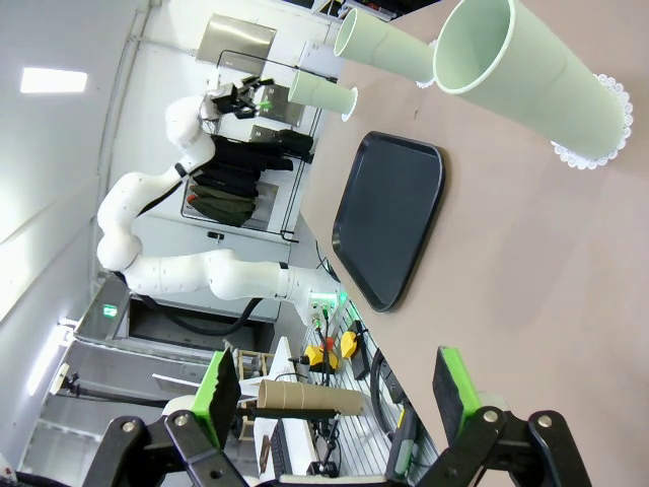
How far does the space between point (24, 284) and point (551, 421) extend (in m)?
3.185

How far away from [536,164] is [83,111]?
364.5 centimetres

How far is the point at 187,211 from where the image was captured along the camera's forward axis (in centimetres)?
421.6

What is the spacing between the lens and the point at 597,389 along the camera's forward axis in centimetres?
21.8

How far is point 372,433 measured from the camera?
78.1cm

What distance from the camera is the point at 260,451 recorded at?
1372 mm

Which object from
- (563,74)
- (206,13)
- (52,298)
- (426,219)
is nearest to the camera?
(563,74)

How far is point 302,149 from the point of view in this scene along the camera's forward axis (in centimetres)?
409.6

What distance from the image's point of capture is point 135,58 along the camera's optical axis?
11.111 feet

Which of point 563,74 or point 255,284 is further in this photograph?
point 255,284

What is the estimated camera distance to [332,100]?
85.6 cm

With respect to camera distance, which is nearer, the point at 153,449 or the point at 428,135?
the point at 153,449

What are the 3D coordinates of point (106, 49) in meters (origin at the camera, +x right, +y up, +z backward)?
(-2.137, 2.005, -2.709)

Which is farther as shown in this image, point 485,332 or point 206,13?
point 206,13

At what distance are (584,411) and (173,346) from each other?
563.2cm

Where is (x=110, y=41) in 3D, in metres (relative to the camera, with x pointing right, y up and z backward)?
(-2.115, 2.091, -2.696)

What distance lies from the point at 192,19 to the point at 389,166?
4.116 meters

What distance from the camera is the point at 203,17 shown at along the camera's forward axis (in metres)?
3.429

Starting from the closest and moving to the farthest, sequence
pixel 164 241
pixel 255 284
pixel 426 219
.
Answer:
1. pixel 426 219
2. pixel 255 284
3. pixel 164 241

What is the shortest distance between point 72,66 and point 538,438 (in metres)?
3.413

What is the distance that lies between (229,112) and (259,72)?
337.9 centimetres

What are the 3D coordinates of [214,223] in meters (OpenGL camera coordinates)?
(-1.380, 0.389, -4.361)

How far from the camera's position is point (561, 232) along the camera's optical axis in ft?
0.934
